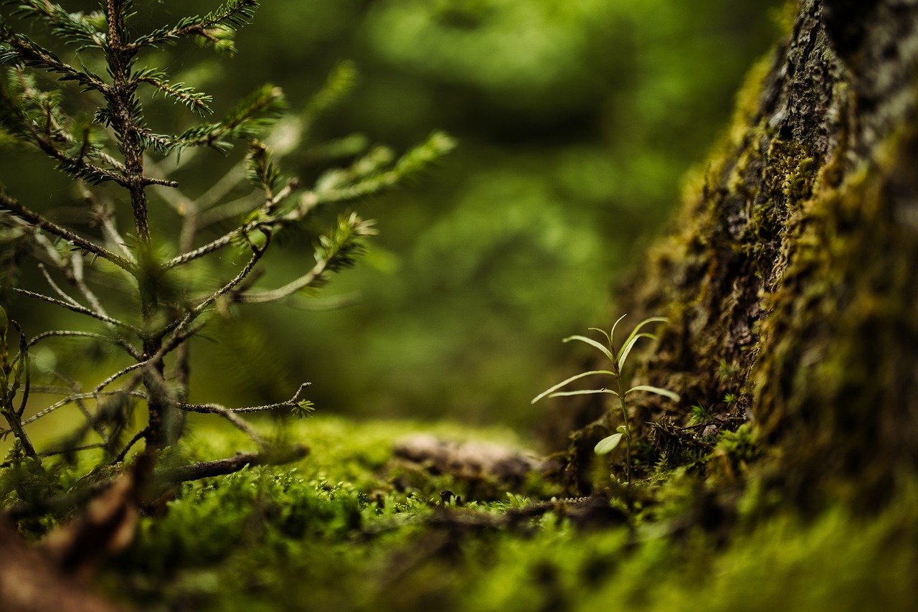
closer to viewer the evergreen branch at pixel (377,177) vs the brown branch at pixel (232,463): the brown branch
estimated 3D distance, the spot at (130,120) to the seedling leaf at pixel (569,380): 0.226 m
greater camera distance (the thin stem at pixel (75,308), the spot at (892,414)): the thin stem at pixel (75,308)
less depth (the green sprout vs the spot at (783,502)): the spot at (783,502)
